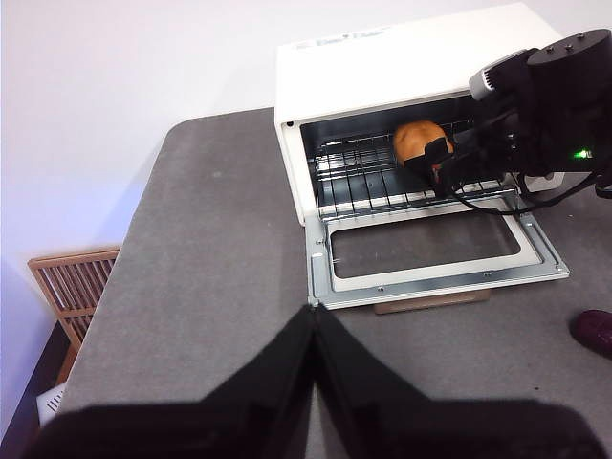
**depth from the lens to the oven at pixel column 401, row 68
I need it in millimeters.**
531

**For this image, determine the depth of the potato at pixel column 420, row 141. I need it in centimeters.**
54.0

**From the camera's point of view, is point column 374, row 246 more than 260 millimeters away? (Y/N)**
Y

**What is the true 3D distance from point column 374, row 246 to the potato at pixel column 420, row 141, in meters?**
0.157

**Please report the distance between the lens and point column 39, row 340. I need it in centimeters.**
141.8

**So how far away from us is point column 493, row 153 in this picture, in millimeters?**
445

